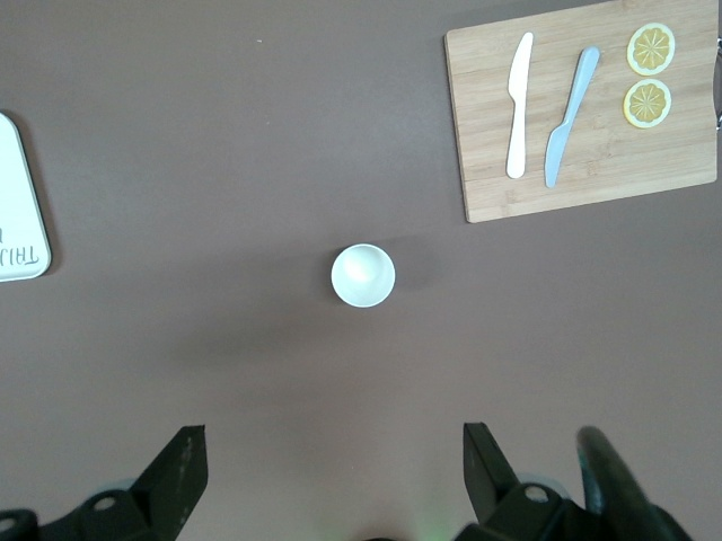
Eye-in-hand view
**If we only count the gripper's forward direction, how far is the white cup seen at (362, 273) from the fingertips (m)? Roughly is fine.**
around 0.42 metres

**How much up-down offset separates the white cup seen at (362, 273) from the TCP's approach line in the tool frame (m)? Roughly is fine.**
up by 0.01 metres

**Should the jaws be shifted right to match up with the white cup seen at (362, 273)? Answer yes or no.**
yes

